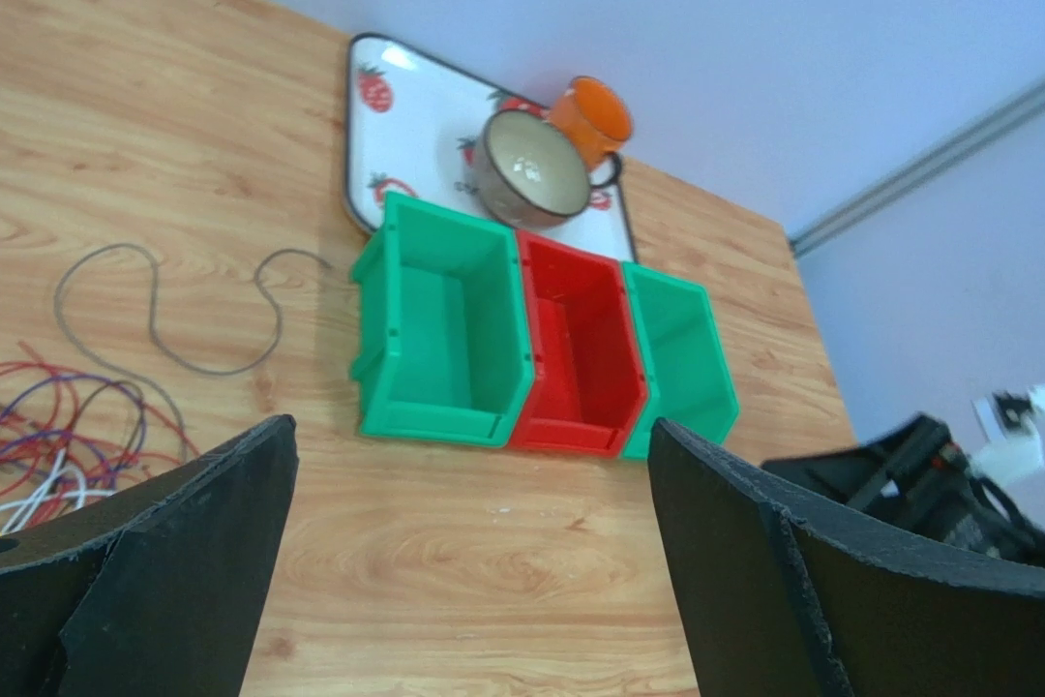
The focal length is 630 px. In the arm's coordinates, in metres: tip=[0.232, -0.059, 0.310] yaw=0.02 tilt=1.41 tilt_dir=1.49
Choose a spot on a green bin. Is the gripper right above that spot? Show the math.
Green bin: pixel (442, 371)
Where the gripper would land: (225, 593)
Offset right in the picture ≈ 0.142 m
Offset up in the picture ≈ 0.191 m
Picture right, in the arm's axes = (cos(yaw), sin(yaw)) = (cos(0.02), sin(0.02)) = (1.000, 0.020)
Picture up, in the arm's axes = (-sin(yaw), cos(yaw)) = (-0.020, 1.000)
Move = offset right · picture right + offset up · picture up = 0.142 · (1.000, 0.020) + 0.191 · (-0.020, 1.000) = (0.138, 0.194) m
New position = tip + move = (0.232, -0.059) + (0.138, 0.194) = (0.370, 0.135) m
Length of the move = √(0.138² + 0.194²) = 0.238 m
Lined up (within 0.02 m)? 0.238 ≥ 0.02, so no
